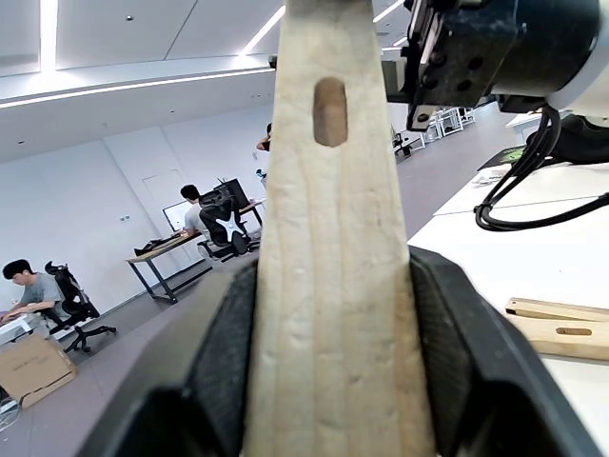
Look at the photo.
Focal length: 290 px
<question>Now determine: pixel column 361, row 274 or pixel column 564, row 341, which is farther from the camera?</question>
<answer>pixel column 564, row 341</answer>
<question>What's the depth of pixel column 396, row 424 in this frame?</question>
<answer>about 6.6 centimetres</answer>
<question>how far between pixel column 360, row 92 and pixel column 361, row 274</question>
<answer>about 6.2 centimetres</answer>
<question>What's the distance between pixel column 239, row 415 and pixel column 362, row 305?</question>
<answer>about 3.8 centimetres</answer>
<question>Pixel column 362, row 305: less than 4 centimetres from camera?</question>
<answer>no</answer>
